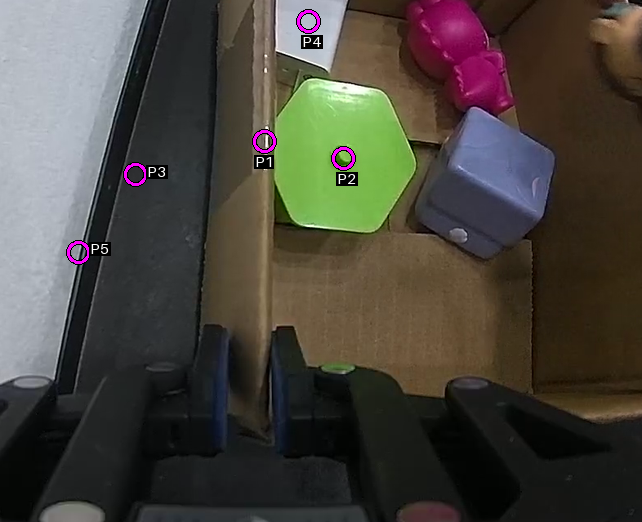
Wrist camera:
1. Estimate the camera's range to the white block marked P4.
24.6 cm
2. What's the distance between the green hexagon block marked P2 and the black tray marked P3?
8.9 cm
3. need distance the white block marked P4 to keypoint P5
13.5 cm
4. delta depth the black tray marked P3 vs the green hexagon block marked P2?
3.3 cm
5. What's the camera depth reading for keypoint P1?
14.8 cm
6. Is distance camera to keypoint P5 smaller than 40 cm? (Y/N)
Y
